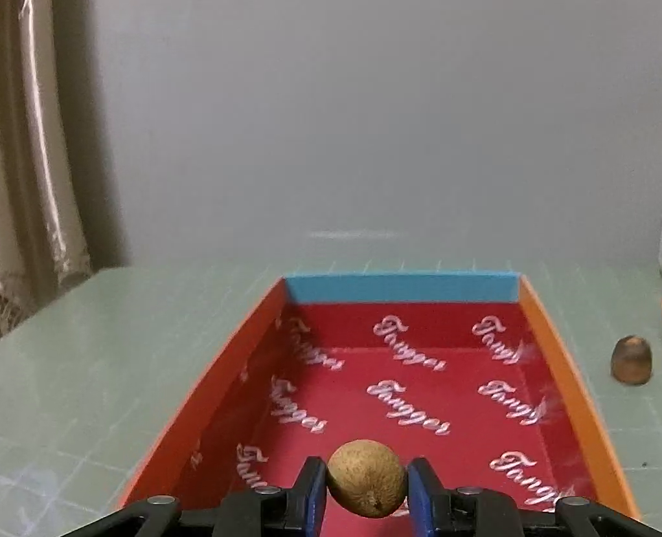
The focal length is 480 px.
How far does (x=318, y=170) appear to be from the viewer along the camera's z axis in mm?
583

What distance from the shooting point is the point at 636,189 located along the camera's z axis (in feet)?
1.562

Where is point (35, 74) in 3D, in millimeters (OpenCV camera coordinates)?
(-417, -295, 557)

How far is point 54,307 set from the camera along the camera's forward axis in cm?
51.3

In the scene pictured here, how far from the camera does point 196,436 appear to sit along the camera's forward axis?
0.195 meters

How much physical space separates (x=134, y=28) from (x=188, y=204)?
27.8 centimetres

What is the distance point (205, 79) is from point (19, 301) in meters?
0.397

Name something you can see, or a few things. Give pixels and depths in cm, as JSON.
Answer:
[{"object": "red-lined box", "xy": [565, 363], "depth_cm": 19.9}, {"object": "round tan-brown fruit", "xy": [366, 487], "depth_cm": 13.0}]

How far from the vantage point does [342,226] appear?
1.952ft

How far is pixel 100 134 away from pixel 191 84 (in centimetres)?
17.3

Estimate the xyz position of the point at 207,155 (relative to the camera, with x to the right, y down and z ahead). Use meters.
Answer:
(-0.162, -0.152, 0.616)

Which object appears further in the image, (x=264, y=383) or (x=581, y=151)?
(x=581, y=151)

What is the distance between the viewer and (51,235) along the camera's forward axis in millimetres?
627

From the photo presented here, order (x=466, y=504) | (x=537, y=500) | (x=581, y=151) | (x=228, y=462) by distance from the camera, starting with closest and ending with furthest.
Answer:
(x=466, y=504) < (x=537, y=500) < (x=228, y=462) < (x=581, y=151)

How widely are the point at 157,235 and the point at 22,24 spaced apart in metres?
0.401

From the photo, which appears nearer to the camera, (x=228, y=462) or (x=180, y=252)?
(x=228, y=462)

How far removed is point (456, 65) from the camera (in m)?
0.502

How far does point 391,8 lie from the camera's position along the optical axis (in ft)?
1.642
